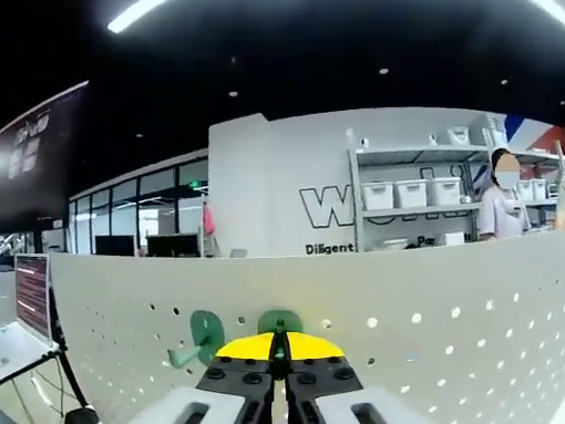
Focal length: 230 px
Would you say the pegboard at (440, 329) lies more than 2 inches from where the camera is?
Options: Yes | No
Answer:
Yes
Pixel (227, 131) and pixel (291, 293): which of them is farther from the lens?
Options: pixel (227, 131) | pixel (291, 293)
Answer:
pixel (227, 131)
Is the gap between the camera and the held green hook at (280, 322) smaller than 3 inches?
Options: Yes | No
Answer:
No
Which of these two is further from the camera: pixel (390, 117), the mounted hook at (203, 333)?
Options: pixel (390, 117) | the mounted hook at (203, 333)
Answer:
pixel (390, 117)
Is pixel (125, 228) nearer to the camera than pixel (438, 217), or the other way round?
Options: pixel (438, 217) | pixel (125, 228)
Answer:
pixel (438, 217)
